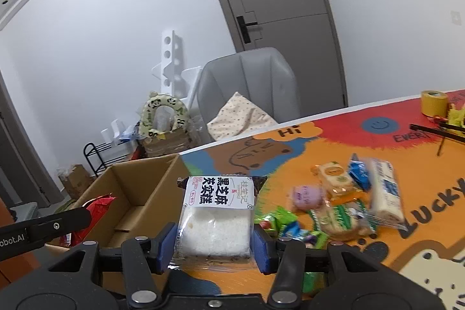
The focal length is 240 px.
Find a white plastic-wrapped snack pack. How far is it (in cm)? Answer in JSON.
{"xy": [217, 212], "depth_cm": 14.3}
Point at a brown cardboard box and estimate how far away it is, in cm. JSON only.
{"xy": [76, 180], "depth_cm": 229.7}
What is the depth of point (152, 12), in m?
1.62
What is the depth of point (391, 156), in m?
0.35
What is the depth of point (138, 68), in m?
1.88
